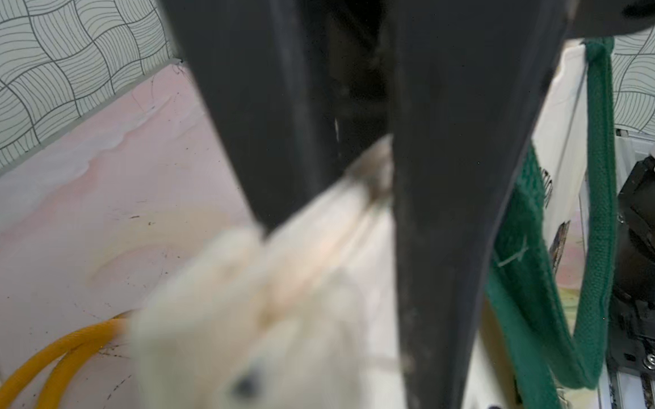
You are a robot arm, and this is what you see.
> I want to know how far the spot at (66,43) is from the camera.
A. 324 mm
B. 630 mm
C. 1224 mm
B
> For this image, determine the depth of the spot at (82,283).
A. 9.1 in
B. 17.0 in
B
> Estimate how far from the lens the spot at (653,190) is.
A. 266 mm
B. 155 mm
A
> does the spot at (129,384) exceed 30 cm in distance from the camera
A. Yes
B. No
A
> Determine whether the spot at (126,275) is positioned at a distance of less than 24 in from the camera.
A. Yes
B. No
A
